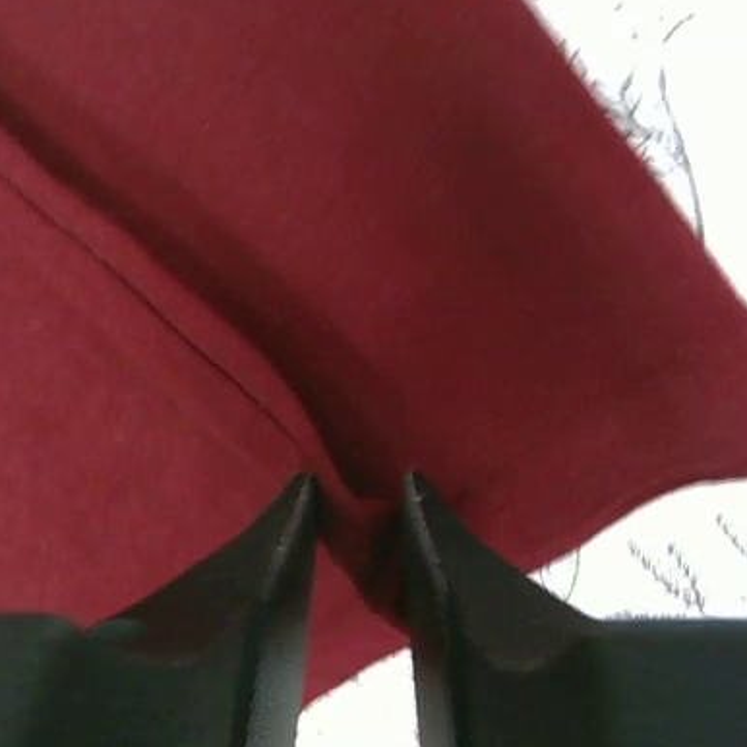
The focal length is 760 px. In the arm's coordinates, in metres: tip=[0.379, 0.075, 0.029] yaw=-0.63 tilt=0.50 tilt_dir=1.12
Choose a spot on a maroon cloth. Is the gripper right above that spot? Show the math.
Maroon cloth: pixel (146, 215)
Where the gripper would land: (363, 458)
Error right in the picture ≈ -0.042 m
Error up in the picture ≈ 0.050 m
Picture right, in the arm's axes = (cos(yaw), sin(yaw)) = (cos(-0.63), sin(-0.63)) = (0.808, -0.589)
Picture up, in the arm's axes = (-sin(yaw), cos(yaw)) = (0.589, 0.808)
Move = error right * picture right + error up * picture up = -0.042 * (0.808, -0.589) + 0.050 * (0.589, 0.808) = (-0.004, 0.065) m
Target = tip + move = (0.379, 0.075) + (-0.004, 0.065) = (0.375, 0.140) m
Distance to move = sqrt((-0.004)^2 + 0.065^2) = 0.065 m
Lined up (within 0.02 m)? 0.065 >= 0.02, so no
